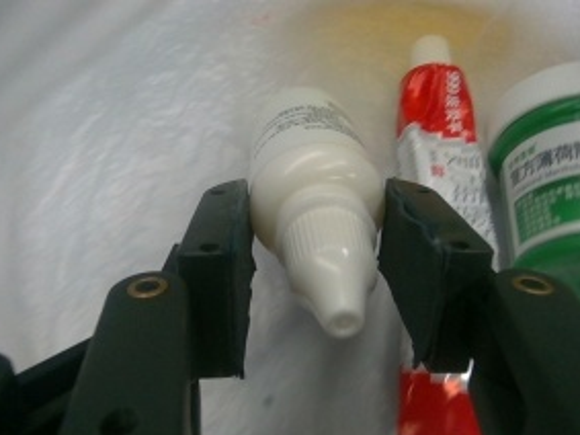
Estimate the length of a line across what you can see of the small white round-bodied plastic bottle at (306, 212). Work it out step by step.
True size: about 3.1 cm
Edges: (253, 212), (382, 212)
Apparent size = 382 - 253 = 129 px
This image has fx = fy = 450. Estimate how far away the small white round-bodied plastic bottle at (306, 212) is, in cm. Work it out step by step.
Depth = focal length * true size / apparent size = 450 * 3.1 / 129 = 10.8 cm
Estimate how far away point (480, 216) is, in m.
0.123
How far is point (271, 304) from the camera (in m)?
0.124
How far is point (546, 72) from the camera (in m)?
0.118
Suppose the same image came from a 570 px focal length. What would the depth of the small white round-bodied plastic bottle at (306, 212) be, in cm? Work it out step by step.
Depth = focal length * true size / apparent size = 570 * 3.1 / 129 = 13.7 cm
